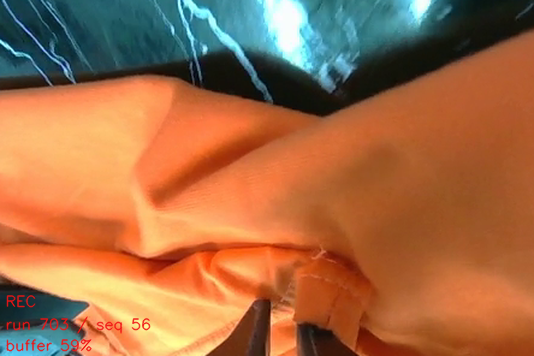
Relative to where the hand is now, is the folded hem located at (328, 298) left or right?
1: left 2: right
2
